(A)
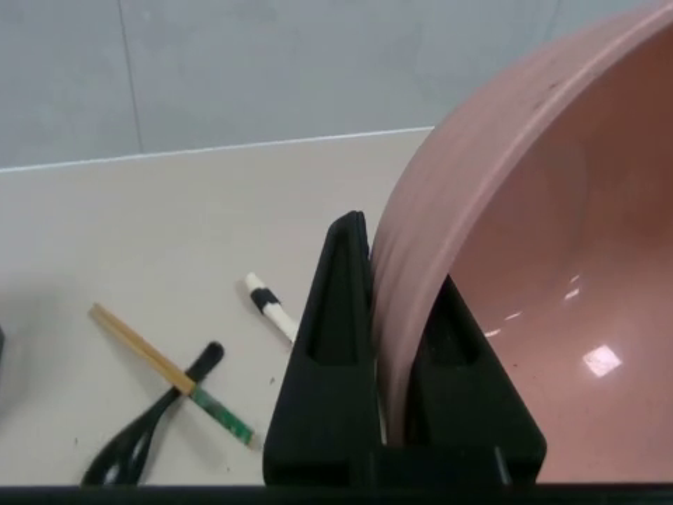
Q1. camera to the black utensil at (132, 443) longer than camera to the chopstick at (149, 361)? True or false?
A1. False

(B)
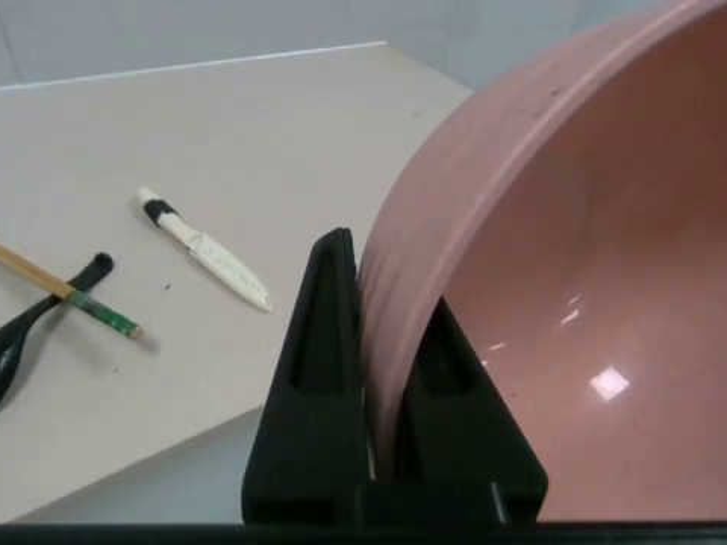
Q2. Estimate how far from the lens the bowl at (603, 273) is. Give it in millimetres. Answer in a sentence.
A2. The camera sees the bowl at (603, 273) at a depth of 163 mm.

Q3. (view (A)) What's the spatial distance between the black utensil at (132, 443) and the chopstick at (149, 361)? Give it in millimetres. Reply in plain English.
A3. Straight-line distance, the black utensil at (132, 443) to the chopstick at (149, 361): 85 mm.

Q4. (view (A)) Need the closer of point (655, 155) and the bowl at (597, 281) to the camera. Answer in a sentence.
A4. Between point (655, 155) and the bowl at (597, 281), the one that comes first in depth is point (655, 155).

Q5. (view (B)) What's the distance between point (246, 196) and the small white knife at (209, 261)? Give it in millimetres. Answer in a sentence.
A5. The real-world distance between point (246, 196) and the small white knife at (209, 261) is approximately 127 mm.

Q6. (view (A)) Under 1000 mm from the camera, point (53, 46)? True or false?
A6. True

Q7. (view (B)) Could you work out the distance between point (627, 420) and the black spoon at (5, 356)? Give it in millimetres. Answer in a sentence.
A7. The actual distance between point (627, 420) and the black spoon at (5, 356) is close to 349 mm.

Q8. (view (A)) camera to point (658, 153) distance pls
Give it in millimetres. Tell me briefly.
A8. The depth of point (658, 153) is 138 mm.

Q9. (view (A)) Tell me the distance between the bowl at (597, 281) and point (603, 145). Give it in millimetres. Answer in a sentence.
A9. The segment joining the bowl at (597, 281) and point (603, 145) has a length of 51 mm.

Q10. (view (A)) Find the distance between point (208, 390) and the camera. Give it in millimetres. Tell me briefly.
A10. The range from the camera to point (208, 390) is 400 mm.

